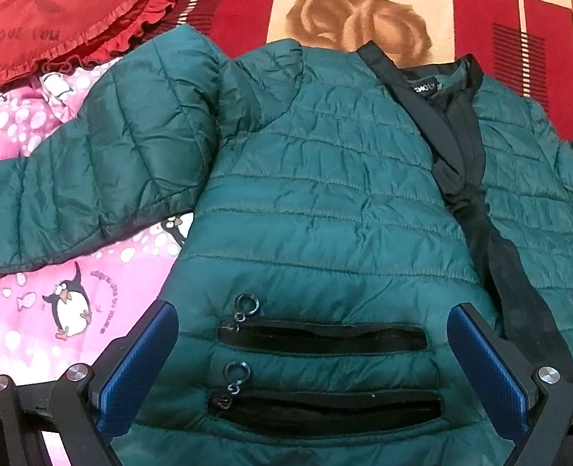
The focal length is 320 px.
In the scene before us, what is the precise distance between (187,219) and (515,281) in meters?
0.242

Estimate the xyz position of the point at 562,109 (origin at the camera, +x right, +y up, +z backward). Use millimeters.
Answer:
(448, 200, -355)

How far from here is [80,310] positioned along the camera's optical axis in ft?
0.589

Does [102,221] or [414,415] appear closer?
[414,415]

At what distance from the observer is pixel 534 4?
308 mm

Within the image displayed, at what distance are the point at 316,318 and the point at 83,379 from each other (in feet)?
0.401

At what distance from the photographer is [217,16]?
1.239ft

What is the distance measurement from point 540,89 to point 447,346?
1.535 ft

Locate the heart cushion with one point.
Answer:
[49,6]

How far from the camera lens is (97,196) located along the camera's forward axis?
20.9cm

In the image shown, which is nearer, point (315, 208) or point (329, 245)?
point (329, 245)

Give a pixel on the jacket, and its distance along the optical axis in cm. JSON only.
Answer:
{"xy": [327, 211], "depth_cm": 22.5}

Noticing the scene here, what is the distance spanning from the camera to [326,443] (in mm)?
119

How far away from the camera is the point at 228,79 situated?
0.831 feet

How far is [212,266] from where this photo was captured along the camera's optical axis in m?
0.183

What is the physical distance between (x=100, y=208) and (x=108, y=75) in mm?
125

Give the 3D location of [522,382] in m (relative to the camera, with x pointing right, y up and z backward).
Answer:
(0.059, -0.039, -0.059)

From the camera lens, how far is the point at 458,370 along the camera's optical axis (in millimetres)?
140

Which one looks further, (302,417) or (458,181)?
(458,181)
